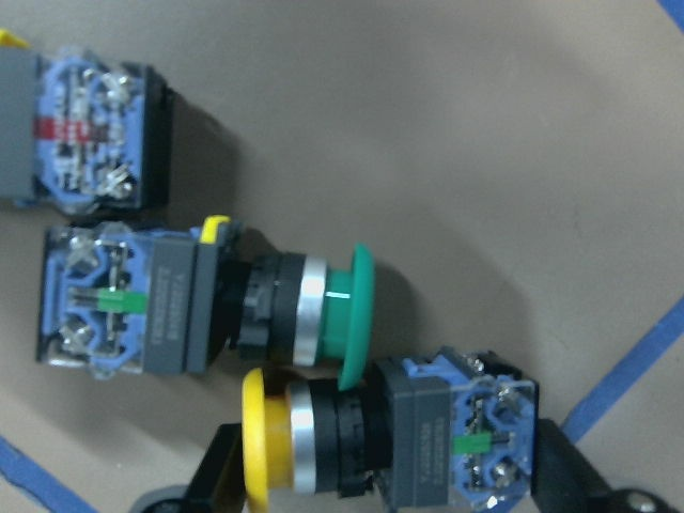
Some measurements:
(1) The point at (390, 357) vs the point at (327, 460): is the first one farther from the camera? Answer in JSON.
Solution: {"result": true}
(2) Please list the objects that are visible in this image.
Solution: The image shows push-button switches with blue contact blocks, strips of blue tape on a plain surface, and parts of a dark gripper.
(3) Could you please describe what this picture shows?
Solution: A gripper at the lower edge of the picture is positioned around a yellow-capped push-button switch, with a green-capped switch and part of another switch lying nearby on a greyish-brown surface marked with blue tape.
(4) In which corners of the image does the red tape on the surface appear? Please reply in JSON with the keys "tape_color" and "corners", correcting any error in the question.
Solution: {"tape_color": "blue", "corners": ["upper right", "lower right", "lower left"]}
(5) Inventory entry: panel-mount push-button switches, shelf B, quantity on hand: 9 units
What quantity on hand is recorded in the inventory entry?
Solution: 9 units
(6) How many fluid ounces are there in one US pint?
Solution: 16 fluid ounces
